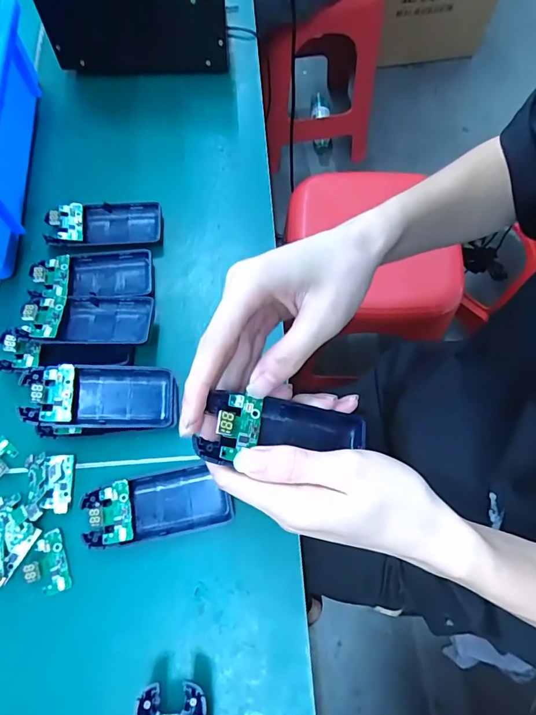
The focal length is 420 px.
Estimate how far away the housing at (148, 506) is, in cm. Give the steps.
Edges: (81, 535), (232, 503)
Actual size ~ 10.9 cm
Apparent size = sqrt((232 - 81)**2 + (535 - 503)**2) = 154 px
Distance = focal length * actual size / apparent size = 420 * 10.9 / 154 = 29.7 cm
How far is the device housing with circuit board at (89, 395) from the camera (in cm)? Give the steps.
Edges: (18, 408), (177, 408)
Actual size ~ 11.7 cm
Apparent size = 177 - 18 = 159 px
Distance = focal length * actual size / apparent size = 420 * 11.7 / 159 = 30.9 cm
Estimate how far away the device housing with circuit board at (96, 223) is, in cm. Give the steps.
Edges: (46, 223), (162, 223)
Actual size ~ 10.5 cm
Apparent size = 162 - 46 = 116 px
Distance = focal length * actual size / apparent size = 420 * 10.5 / 116 = 38.0 cm
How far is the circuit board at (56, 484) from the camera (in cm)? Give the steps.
Edges: (60, 455), (56, 514)
Actual size ~ 4.3 cm
Apparent size = sqrt((60 - 56)**2 + (514 - 455)**2) = 59 px
Distance = focal length * actual size / apparent size = 420 * 4.3 / 59 = 30.6 cm
